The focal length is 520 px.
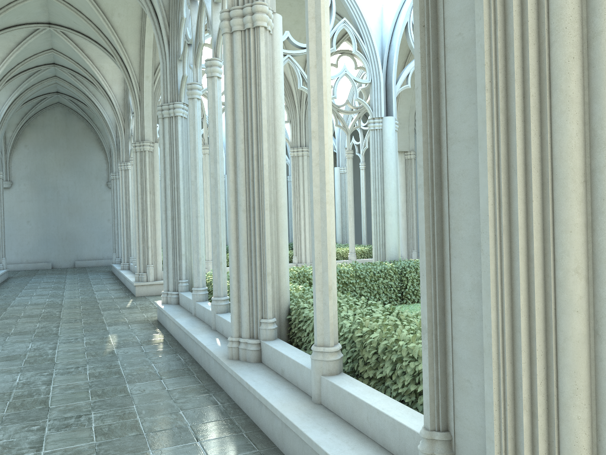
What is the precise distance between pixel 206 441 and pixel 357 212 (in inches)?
990

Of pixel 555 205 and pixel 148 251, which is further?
pixel 148 251

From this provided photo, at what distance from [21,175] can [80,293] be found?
12.3m

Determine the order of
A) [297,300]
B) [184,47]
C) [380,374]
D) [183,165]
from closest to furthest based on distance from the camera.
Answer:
[380,374] → [297,300] → [184,47] → [183,165]

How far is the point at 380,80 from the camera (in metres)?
11.5

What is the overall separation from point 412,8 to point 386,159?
141 inches

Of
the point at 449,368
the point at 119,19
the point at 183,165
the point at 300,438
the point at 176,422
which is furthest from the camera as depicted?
the point at 119,19

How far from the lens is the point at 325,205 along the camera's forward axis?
413cm

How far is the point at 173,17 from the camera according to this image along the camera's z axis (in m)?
9.58

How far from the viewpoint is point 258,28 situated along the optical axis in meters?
5.42

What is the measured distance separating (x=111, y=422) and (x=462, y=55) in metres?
4.36

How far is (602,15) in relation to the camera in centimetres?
191

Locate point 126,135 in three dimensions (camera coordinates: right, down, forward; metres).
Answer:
(-6.09, -3.16, 18.15)

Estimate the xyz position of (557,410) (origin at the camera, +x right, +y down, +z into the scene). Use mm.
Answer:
(973, 700, 2005)

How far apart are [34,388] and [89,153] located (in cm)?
2135

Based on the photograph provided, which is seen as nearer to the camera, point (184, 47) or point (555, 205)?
point (555, 205)

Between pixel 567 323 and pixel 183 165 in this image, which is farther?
pixel 183 165

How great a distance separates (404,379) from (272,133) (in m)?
2.97

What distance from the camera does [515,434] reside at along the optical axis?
205 cm

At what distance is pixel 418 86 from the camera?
2.44 m

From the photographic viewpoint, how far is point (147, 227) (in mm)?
13884

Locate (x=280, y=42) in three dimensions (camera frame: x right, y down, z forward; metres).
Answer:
(-0.25, -2.01, 5.73)

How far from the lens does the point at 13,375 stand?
21.3ft
